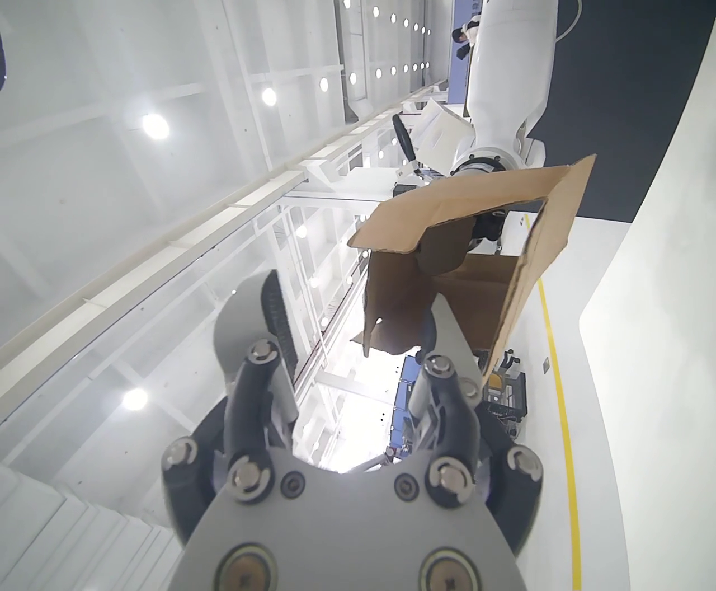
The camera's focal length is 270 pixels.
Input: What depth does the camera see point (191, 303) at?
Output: 5.20 metres
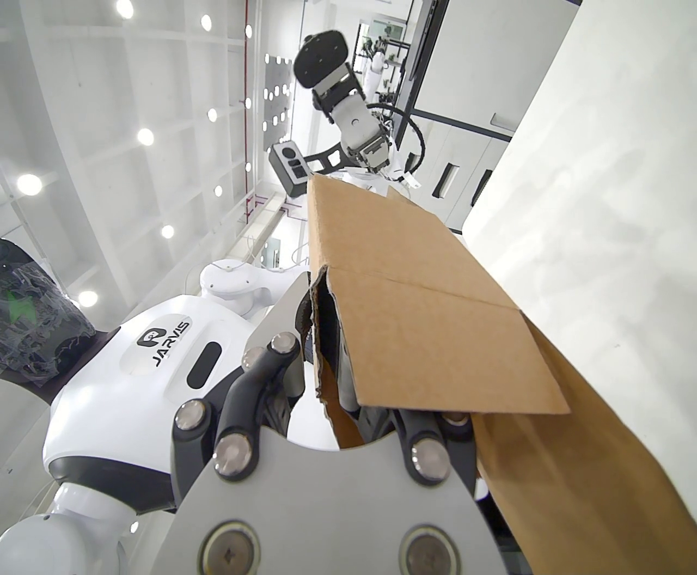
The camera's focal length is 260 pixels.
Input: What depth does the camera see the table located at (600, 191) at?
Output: 0.32 metres
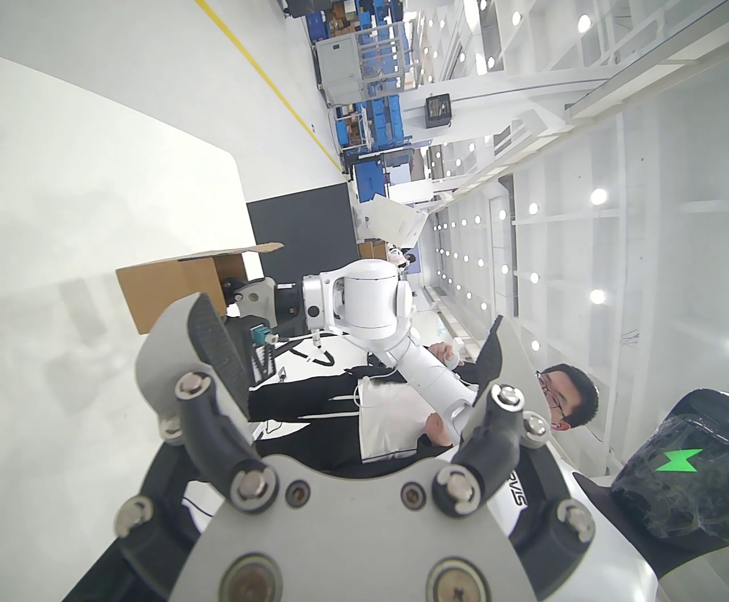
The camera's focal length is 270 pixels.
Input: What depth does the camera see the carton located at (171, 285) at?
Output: 0.31 metres
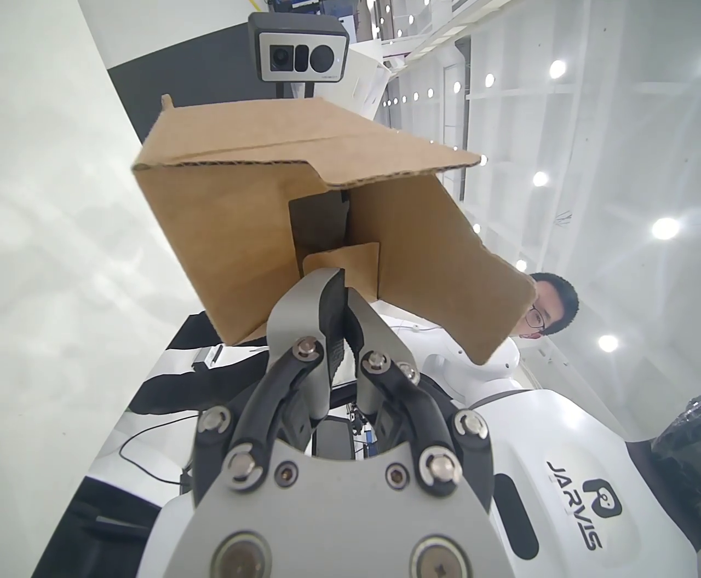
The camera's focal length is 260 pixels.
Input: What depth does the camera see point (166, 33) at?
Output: 1.58 metres
